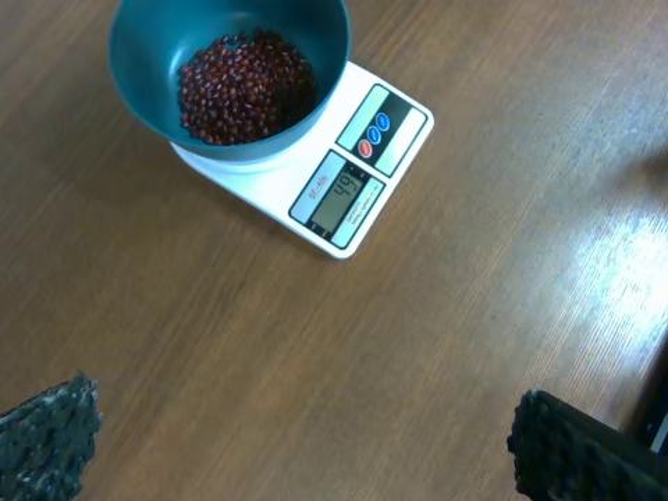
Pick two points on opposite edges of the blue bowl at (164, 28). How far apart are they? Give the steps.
Real size ~ 15.9 cm
Edges: (114, 80), (337, 80)
Size in pixels = 337 - 114 = 223 px
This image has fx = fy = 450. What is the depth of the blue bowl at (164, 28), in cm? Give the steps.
Distance from the camera = focal length * real size / size in pixels = 450 * 15.9 / 223 = 32.1 cm
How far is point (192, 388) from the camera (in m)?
0.36
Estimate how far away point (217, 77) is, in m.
0.37
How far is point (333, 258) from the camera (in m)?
0.38
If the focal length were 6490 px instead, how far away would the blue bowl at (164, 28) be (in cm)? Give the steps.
Distance from the camera = focal length * real size / size in pixels = 6490 * 15.9 / 223 = 462.7 cm
